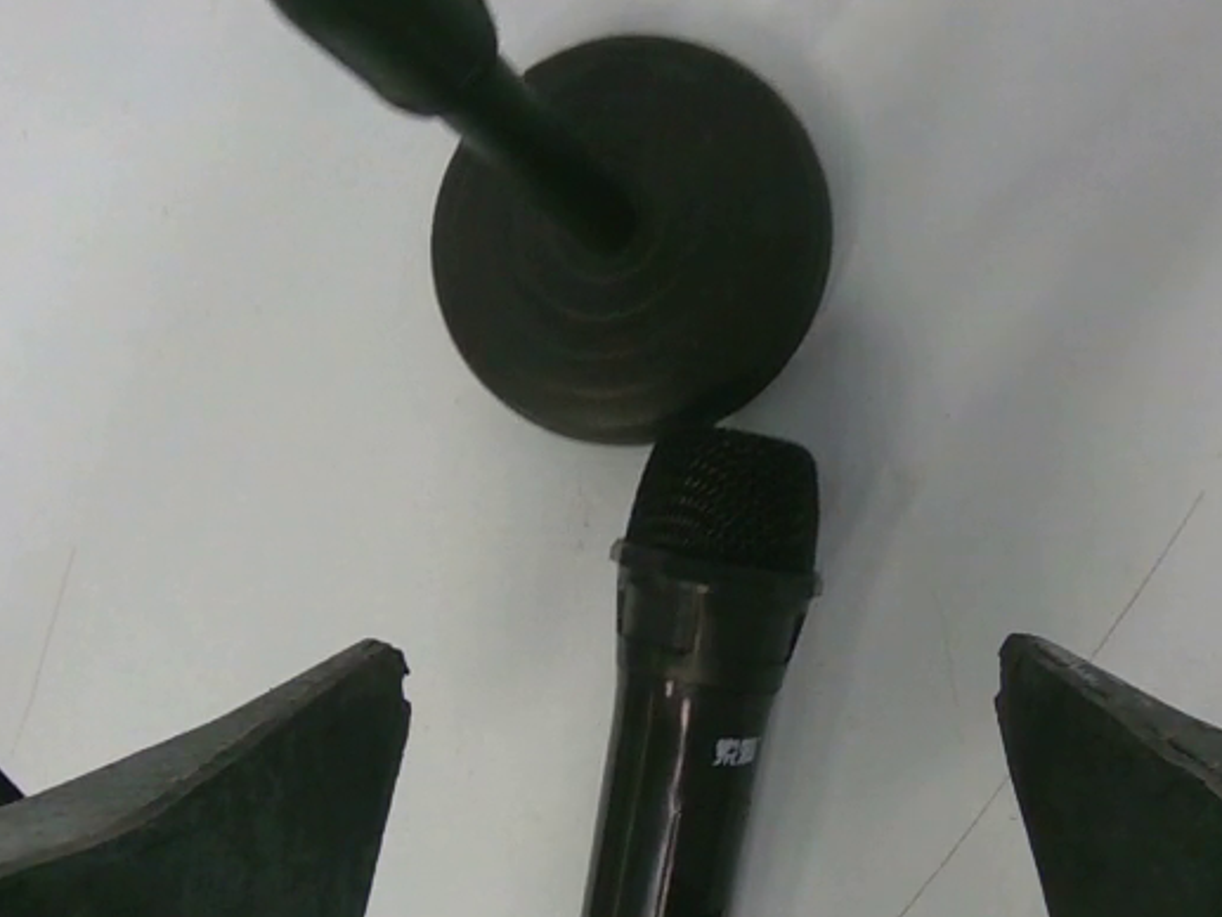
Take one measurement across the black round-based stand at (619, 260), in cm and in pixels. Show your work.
True size ≈ 10.7 cm
Edges: (499, 398), (770, 88)
Apparent size = √((770 - 499)² + (398 - 88)²) = 412 px
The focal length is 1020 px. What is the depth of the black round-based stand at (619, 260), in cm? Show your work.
Distance = focal length × true size / apparent size = 1020 × 10.7 / 412 = 26.5 cm
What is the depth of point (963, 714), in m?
0.252
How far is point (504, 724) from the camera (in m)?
0.282
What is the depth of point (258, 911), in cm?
10.1
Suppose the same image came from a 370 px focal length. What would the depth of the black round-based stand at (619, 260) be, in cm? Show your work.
Distance = focal length × true size / apparent size = 370 × 10.7 / 412 = 9.6 cm
